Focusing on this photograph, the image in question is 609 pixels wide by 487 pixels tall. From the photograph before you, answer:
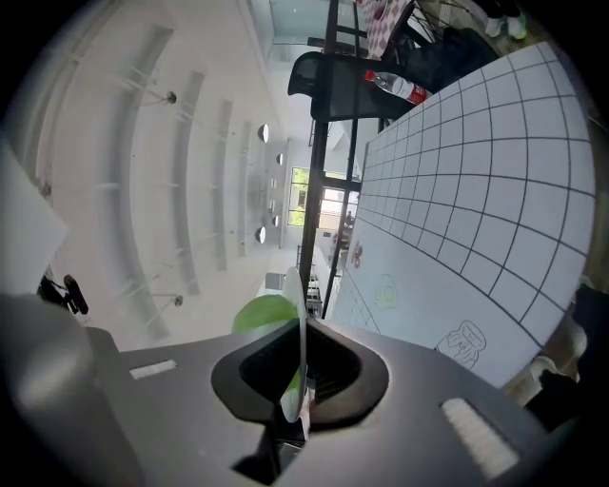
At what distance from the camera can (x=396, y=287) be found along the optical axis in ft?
1.243

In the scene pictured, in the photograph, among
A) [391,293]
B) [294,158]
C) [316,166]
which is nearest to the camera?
[391,293]

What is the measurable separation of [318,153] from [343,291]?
2.634ft

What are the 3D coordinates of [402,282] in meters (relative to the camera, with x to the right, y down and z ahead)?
(0.271, 0.108, 0.356)

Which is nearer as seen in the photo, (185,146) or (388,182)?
(388,182)

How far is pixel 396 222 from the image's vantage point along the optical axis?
1.344ft

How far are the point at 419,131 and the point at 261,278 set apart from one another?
4710mm

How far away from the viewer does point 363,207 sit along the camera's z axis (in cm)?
66.4

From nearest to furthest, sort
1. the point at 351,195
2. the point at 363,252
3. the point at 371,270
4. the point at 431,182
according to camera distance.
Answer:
the point at 431,182, the point at 371,270, the point at 363,252, the point at 351,195

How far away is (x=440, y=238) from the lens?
24.6 centimetres

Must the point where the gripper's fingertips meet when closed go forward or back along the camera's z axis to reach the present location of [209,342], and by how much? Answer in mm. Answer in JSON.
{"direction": "back", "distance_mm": 47}

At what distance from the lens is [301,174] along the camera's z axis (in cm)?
562.5

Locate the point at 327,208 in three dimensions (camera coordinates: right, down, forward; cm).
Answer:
(96.9, -159.0, 620.4)

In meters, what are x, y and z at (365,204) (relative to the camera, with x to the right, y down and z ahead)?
(0.282, -0.191, 0.634)

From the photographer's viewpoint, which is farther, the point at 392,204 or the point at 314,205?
the point at 314,205

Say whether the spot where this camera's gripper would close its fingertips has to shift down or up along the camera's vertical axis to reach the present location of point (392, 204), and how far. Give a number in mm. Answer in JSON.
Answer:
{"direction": "up", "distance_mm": 188}

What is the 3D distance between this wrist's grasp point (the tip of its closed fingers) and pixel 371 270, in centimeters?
51.0

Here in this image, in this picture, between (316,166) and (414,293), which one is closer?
(414,293)

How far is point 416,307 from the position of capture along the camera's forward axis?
287mm

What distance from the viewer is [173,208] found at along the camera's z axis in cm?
226.6

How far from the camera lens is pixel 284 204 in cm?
603.8

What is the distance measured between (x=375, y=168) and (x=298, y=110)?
4.675m

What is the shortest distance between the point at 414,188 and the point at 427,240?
0.502 ft

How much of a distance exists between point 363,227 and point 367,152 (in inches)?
15.23

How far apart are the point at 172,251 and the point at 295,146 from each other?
563.7 cm

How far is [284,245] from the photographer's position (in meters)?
6.600

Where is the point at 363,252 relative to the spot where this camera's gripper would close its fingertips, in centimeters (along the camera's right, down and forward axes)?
(26.8, -1.8, 51.5)
